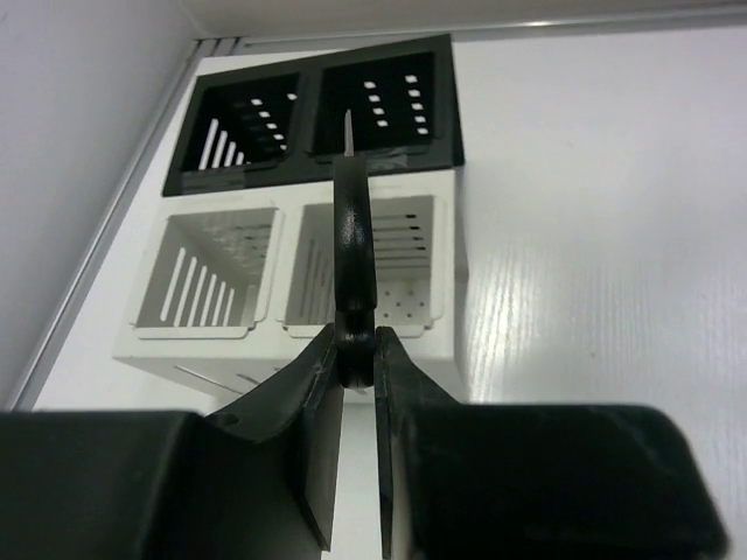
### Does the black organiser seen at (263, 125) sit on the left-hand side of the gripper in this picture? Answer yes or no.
Yes.

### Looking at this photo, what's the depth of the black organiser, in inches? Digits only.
14.0

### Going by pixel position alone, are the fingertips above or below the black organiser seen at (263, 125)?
Below.

